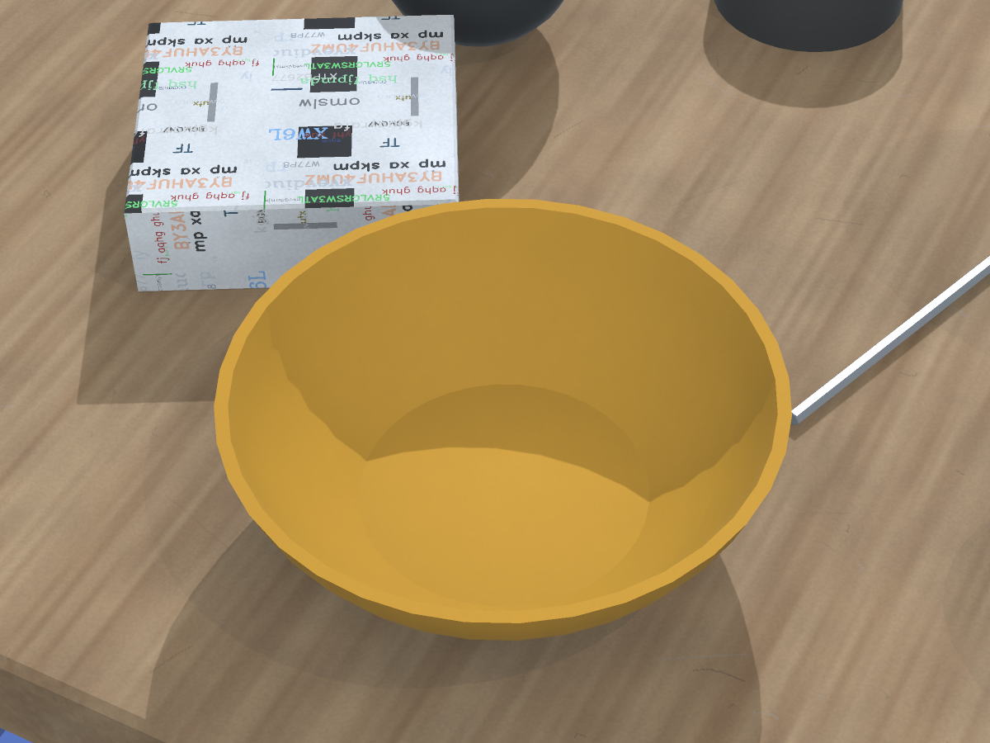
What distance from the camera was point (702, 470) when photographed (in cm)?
48.9

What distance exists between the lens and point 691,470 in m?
0.492

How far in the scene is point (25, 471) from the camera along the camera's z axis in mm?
508

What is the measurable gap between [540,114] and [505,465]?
0.422 ft

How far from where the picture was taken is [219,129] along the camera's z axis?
548mm

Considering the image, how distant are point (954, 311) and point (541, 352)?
0.104 m

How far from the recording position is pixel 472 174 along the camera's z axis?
57.7 cm

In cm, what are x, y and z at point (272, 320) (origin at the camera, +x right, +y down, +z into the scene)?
(-5.0, -1.1, 49.5)

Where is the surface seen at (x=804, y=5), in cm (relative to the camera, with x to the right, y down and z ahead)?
(8.4, -9.9, 59.9)

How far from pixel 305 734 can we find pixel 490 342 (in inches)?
4.35

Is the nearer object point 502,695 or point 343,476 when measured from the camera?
point 502,695

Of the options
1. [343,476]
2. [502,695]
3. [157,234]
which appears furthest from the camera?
[157,234]

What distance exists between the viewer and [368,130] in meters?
0.547

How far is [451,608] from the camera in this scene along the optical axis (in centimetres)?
43.4

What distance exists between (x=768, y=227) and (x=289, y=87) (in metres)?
0.127

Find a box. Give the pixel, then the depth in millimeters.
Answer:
(284, 141), 545 millimeters

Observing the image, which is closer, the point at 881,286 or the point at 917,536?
the point at 917,536

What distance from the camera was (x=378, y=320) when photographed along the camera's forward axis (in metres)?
0.515
